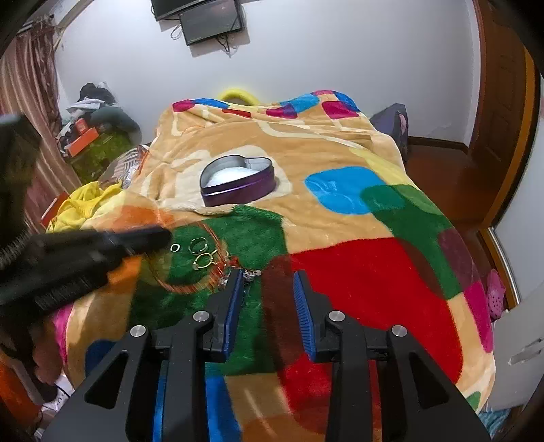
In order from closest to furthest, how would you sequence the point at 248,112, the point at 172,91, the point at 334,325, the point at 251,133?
1. the point at 334,325
2. the point at 251,133
3. the point at 248,112
4. the point at 172,91

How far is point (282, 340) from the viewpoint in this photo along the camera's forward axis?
0.131 metres

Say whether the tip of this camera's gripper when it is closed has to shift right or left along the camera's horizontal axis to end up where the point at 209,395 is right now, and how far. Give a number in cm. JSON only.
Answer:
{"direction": "left", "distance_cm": 3.9}

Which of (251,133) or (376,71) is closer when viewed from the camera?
(251,133)

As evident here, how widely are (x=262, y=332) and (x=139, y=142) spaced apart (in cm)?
203.3

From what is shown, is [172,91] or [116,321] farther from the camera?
[172,91]

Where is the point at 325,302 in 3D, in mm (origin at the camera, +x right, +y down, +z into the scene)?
(27, 35, 88)

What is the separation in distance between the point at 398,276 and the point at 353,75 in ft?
4.940

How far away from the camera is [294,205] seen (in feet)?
0.771

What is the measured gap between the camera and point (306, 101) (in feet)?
2.191

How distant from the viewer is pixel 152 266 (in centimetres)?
19.4

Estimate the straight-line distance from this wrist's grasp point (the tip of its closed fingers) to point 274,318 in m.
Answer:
0.037

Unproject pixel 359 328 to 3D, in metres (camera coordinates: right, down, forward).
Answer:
(0.037, 0.041, 0.069)

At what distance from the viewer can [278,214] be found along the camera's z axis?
22.4cm

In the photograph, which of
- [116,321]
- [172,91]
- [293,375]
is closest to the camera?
[293,375]

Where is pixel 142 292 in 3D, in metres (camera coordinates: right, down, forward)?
(-0.117, 0.064, 0.168)

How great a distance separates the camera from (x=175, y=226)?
248 mm

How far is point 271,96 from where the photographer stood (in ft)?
4.204

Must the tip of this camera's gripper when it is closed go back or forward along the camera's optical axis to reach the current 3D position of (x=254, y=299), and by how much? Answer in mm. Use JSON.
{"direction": "forward", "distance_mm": 31}

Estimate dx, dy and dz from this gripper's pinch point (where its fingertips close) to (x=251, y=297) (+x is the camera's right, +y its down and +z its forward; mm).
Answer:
(-12, 22, 33)

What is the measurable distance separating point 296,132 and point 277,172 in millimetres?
142

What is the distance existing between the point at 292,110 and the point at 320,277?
0.710 m

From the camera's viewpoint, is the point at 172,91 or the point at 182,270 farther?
the point at 172,91

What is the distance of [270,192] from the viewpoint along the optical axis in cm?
27.1

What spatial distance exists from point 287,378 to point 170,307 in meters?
0.112

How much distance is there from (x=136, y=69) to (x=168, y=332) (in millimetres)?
1888

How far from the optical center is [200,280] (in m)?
0.181
